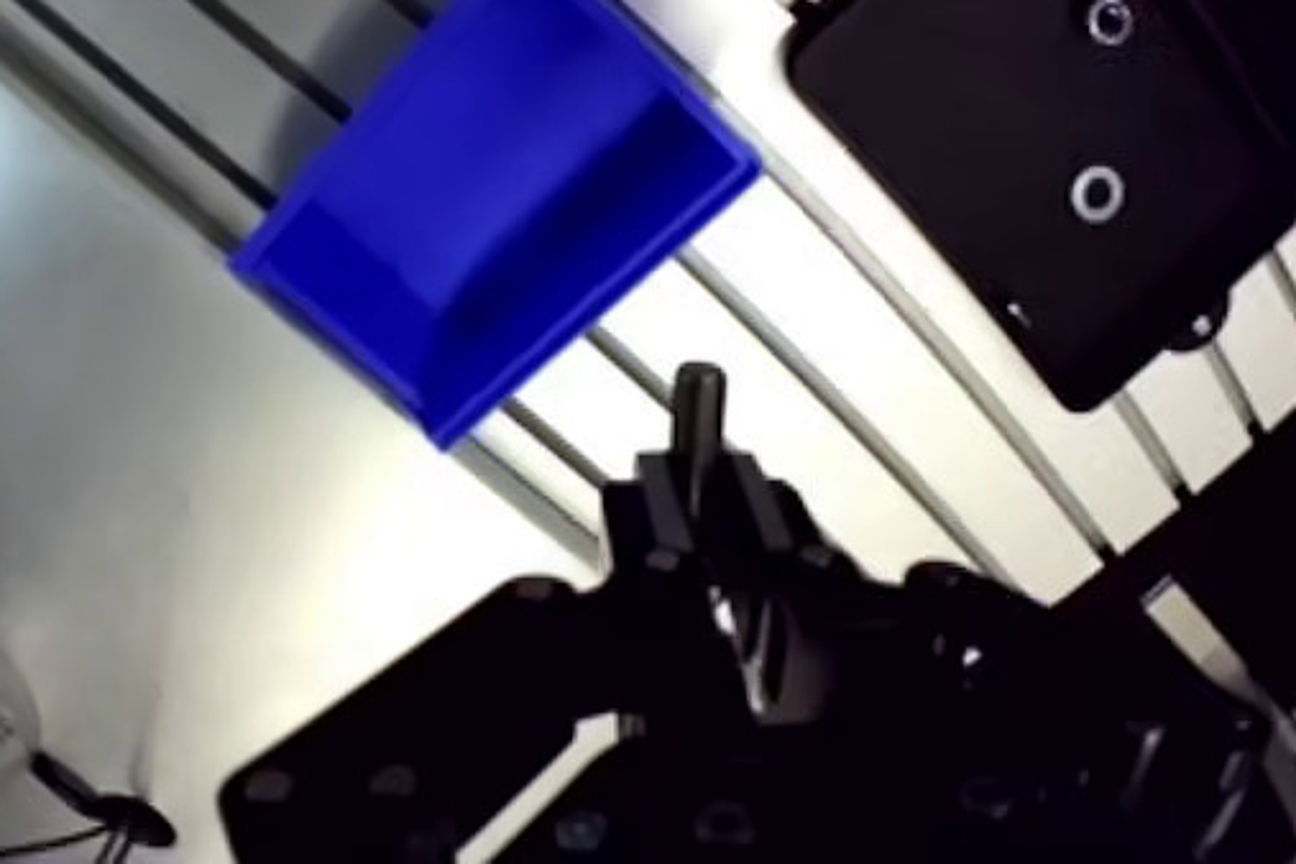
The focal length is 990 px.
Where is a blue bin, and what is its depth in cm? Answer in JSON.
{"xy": [530, 167], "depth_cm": 36.7}
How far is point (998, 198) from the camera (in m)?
0.345
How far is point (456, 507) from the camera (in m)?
0.435
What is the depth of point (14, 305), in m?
0.410
